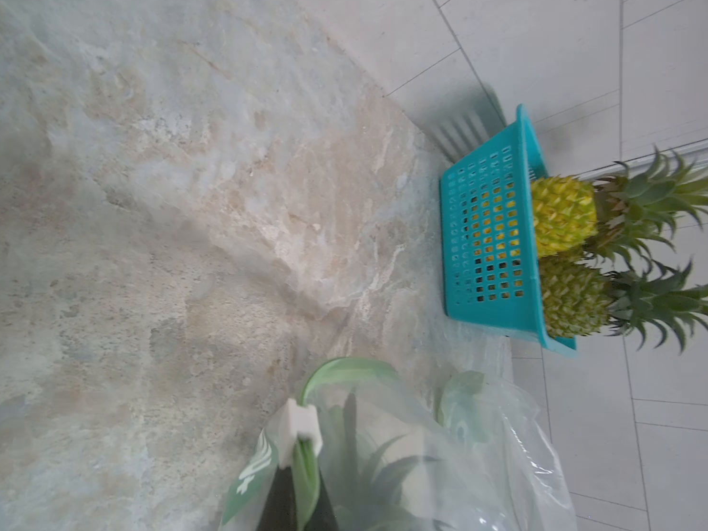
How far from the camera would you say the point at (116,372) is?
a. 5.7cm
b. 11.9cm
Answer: b.
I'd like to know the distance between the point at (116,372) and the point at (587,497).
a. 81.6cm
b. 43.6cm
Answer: a.
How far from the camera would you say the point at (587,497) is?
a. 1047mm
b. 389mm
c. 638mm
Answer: c.
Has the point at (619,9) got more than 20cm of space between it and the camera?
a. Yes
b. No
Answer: a.
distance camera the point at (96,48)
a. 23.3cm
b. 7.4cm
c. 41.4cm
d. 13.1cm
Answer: d.
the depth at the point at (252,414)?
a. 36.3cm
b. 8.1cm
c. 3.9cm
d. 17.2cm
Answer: d.
